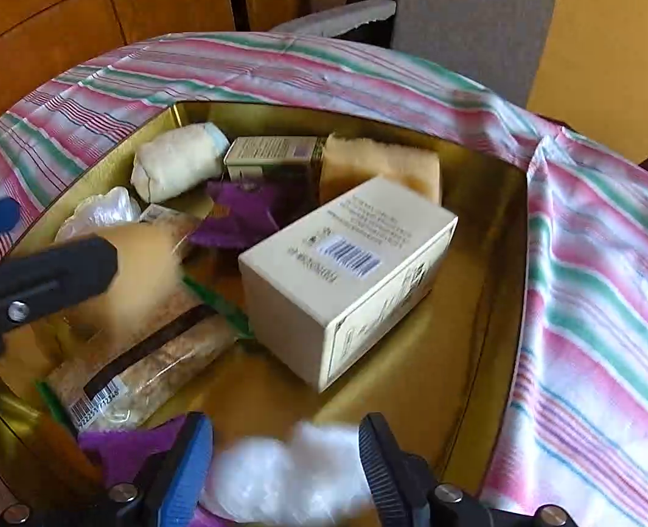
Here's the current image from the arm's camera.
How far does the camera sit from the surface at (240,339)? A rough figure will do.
19 cm
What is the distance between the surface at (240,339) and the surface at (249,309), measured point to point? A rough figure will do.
3 cm
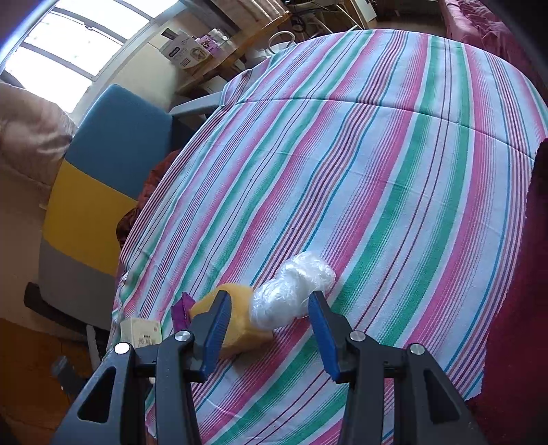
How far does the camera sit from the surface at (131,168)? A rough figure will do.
68 cm
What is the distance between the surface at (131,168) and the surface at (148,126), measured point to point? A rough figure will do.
18 cm
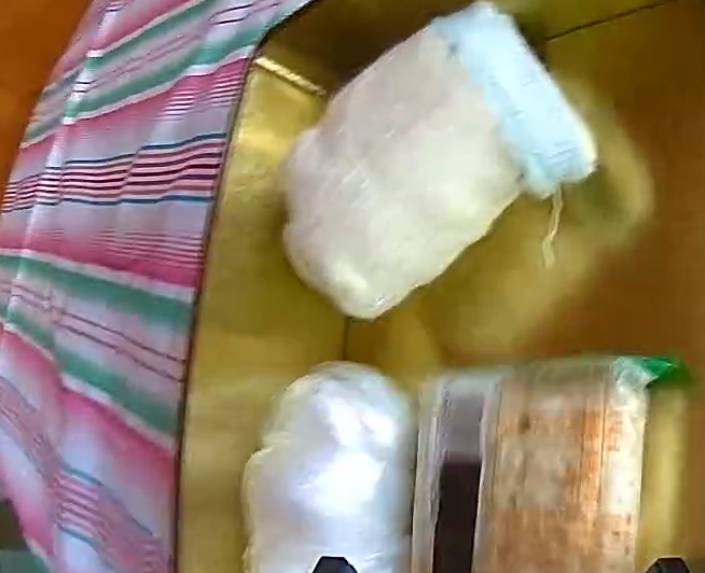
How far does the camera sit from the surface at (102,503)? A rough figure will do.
31 cm
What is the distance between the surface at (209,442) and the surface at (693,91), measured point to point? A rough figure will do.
14 cm
